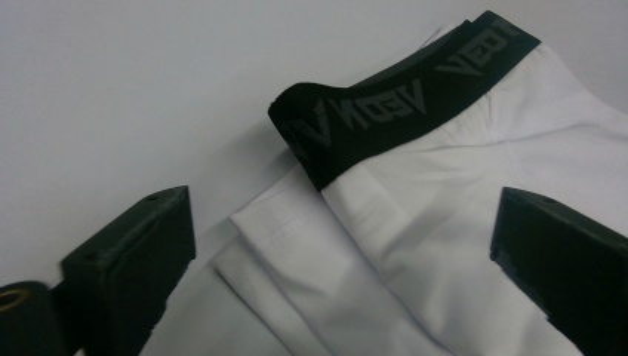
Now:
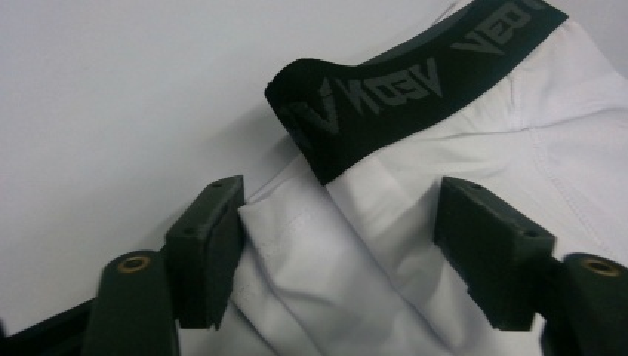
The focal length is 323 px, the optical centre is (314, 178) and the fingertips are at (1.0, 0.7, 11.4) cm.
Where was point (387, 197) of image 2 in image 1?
[374, 201]
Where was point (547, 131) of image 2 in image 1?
[521, 144]
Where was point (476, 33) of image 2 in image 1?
[458, 56]
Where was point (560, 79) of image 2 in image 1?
[534, 97]
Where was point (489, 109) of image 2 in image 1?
[469, 124]
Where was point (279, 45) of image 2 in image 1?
[281, 68]
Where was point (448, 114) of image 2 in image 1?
[430, 129]
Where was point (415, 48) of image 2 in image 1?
[402, 70]
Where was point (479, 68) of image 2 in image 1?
[460, 88]
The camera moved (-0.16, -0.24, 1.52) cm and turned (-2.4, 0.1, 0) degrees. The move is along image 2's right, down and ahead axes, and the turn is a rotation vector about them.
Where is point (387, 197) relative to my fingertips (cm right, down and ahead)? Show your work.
Same point in image 1: (374, 201)
Lens distortion: small
Corrected for the turn = (374, 201) rotated by (2.4, -0.1, 0) degrees = (373, 187)
Shift in x = 373 - 387 = -14 px
Pixels from centre = 373 - 314 = 59 px
Depth = (focal length * move right - pixels from centre * move ahead) / shift = (323 * (-0.16) - 59 * 1.52) / (-14) = (-51.68 - 89.68) / (-14) = -141.36 / (-14) = 10.1 cm
Right of the camera = (x - centre x) * depth / focal length = (387 - 314) * 10.1 / 323 = 2.3 cm
Down from the camera = (y - centre y) * depth / focal length = (197 - 178) * 10.1 / 323 = 0.6 cm
Offset = (right, down, depth) - fingertips = (2.3, 0.6, 10.1) - (1.0, 0.7, 11.4) = (1.3, -0.1, -1.3) cm
Is that point where the fingertips would close? yes
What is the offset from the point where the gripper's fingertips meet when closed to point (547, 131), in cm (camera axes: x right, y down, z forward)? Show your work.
Same point in image 1: (521, 144)
Lens distortion: small
Corrected for the turn = (521, 144) rotated by (2.4, -0.1, 0) degrees = (521, 130)
Shift in x = 521 - 547 = -26 px
Pixels from centre = 521 - 314 = 207 px
Depth = (focal length * move right - pixels from centre * move ahead) / shift = (323 * (-0.16) - 207 * 1.52) / (-26) = (-51.68 - 314.64) / (-26) = -366.32 / (-26) = 14.1 cm
Right of the camera = (x - centre x) * depth / focal length = (547 - 314) * 14.1 / 323 = 10.2 cm
Down from the camera = (y - centre y) * depth / focal length = (131 - 178) * 14.1 / 323 = -2.1 cm
Offset = (right, down, depth) - fingertips = (10.2, -2.1, 14.1) - (1.0, 0.7, 11.4) = (9.2, -2.8, 2.7) cm
Is that point where the fingertips would close? no
